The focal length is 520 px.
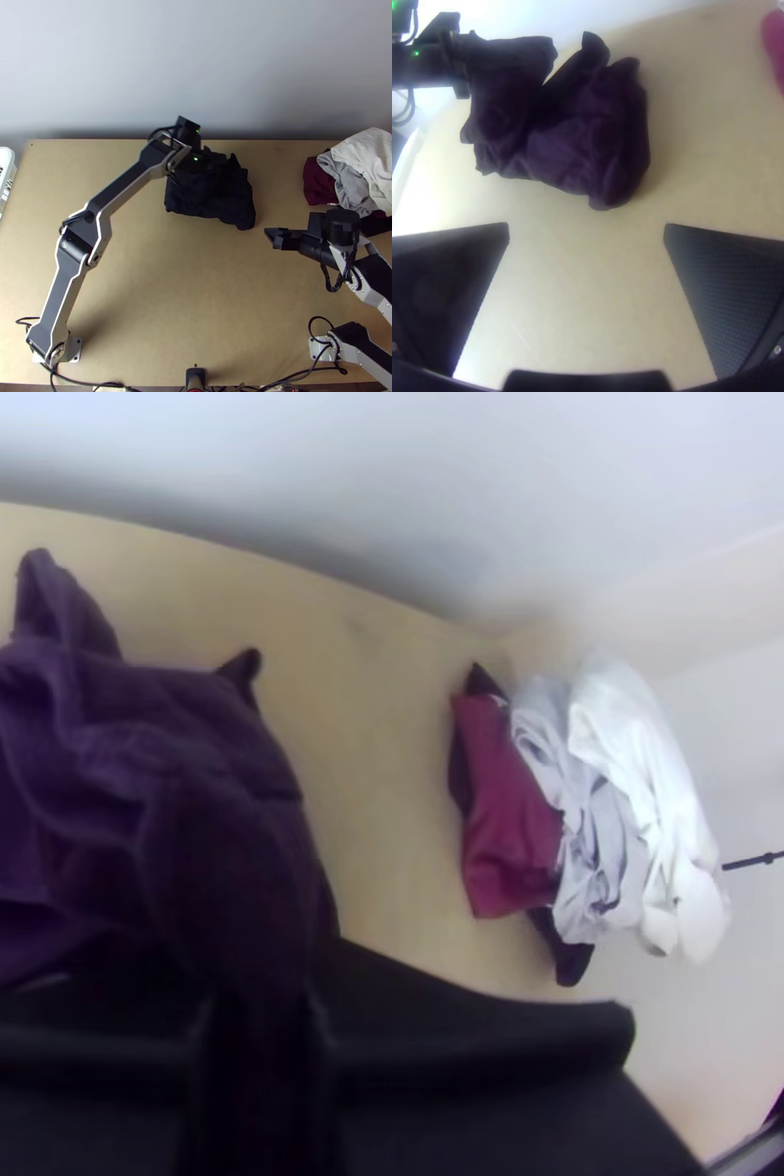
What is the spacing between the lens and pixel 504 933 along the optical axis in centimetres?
45.1

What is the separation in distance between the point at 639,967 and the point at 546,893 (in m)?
0.92

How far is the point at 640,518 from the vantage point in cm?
57.8

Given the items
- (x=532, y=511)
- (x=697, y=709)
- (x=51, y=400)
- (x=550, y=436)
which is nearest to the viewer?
(x=51, y=400)

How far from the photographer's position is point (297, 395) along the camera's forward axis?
296 millimetres

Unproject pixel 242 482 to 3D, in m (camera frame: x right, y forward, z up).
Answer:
(-0.111, 0.373, 0.257)

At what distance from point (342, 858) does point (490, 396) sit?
1.249ft

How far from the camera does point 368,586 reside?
0.62 meters

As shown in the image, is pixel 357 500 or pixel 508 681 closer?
pixel 357 500

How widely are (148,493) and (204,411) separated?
0.315 feet

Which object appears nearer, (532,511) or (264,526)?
(264,526)

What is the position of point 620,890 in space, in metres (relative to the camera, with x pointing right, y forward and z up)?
(0.199, 0.406, -0.087)

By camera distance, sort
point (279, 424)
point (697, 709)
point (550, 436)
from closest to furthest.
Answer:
point (279, 424) → point (550, 436) → point (697, 709)

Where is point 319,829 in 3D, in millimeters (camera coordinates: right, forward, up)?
(-41, 293, -26)

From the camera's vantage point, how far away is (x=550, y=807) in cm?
42.4

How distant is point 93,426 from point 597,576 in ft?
2.35

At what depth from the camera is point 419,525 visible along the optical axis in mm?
514

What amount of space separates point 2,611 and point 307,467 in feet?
1.00

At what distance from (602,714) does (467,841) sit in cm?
16.0

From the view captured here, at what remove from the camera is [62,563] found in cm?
19.7

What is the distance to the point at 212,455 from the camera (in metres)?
0.33

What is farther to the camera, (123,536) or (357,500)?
(357,500)

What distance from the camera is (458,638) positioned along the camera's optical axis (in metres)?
0.52
